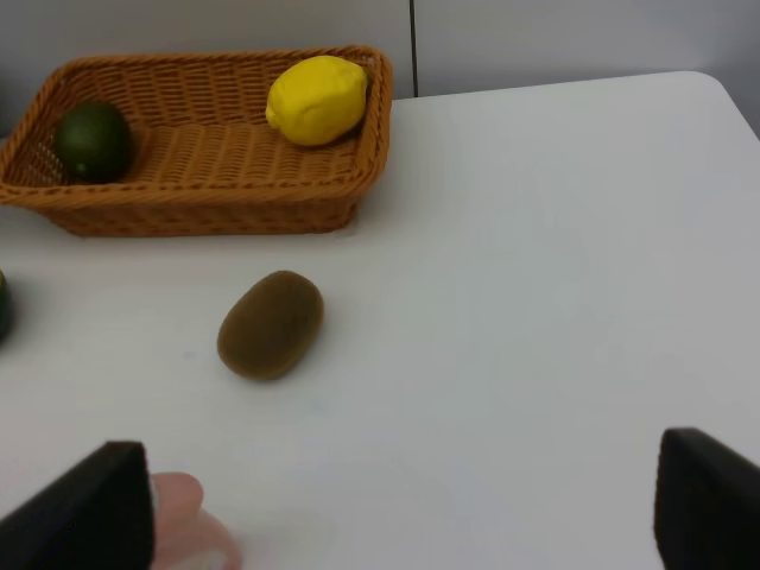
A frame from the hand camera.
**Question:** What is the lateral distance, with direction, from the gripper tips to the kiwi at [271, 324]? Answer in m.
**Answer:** 0.063 m to the left

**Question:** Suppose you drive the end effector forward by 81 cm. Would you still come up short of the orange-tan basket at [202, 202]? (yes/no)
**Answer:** no

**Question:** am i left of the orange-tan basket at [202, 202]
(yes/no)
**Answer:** no

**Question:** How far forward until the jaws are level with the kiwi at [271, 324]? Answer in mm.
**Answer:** 314 mm

